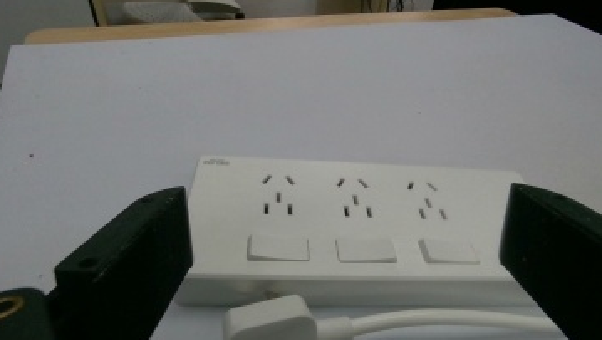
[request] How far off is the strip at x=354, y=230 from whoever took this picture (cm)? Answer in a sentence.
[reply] In this image, the depth of the strip at x=354, y=230 is roughly 19.2 centimetres.
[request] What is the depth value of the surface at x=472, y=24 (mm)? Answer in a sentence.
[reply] The distance from the camera to the surface at x=472, y=24 is 561 millimetres.
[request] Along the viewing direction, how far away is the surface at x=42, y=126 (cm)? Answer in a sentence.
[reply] Seen from the camera, the surface at x=42, y=126 lies at a depth of 27.1 centimetres.
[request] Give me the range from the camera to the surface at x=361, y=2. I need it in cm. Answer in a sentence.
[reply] The distance between the lens and the surface at x=361, y=2 is 166.7 centimetres.
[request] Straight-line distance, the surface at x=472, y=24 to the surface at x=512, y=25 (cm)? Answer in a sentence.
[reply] A straight line from the surface at x=472, y=24 to the surface at x=512, y=25 would be 7.1 centimetres long.
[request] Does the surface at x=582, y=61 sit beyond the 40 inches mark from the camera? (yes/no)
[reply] no
